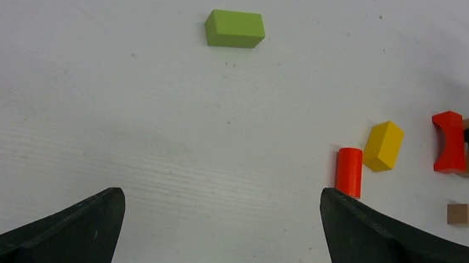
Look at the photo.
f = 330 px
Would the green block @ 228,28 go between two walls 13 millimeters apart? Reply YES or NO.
NO

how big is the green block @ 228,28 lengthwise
54 millimeters

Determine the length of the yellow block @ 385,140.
55 millimeters

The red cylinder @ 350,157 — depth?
327 millimeters

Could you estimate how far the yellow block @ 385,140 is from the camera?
342 millimeters

